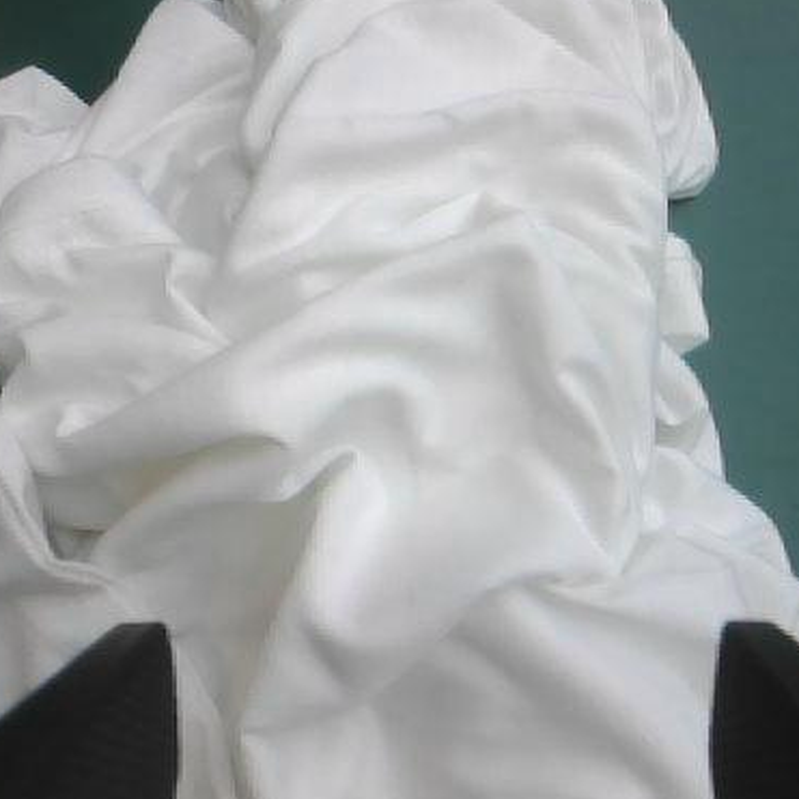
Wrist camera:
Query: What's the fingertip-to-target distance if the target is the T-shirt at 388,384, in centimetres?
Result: ~11.1 cm.
